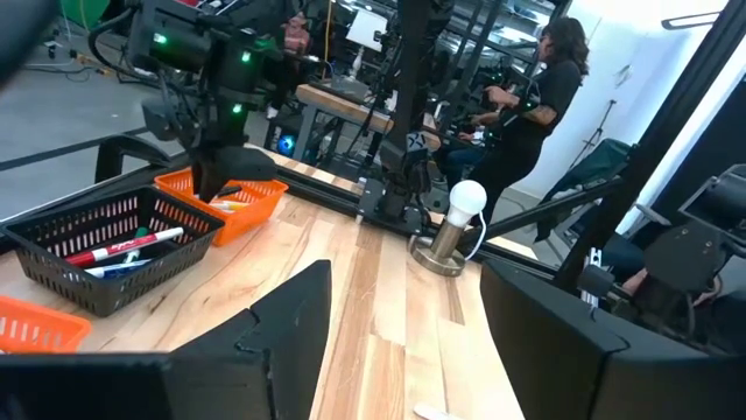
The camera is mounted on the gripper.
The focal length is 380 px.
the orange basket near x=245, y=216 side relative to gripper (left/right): left
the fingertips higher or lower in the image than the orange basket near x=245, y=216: lower
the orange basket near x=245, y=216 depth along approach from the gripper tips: 36.6cm
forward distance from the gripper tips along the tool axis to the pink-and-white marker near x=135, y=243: 26.3cm
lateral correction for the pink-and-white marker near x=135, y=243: left
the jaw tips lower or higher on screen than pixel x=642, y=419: higher
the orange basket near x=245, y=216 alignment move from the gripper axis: left: 18.2cm, then down: 11.7cm
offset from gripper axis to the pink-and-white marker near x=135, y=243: left: 26.4cm, then down: 10.9cm
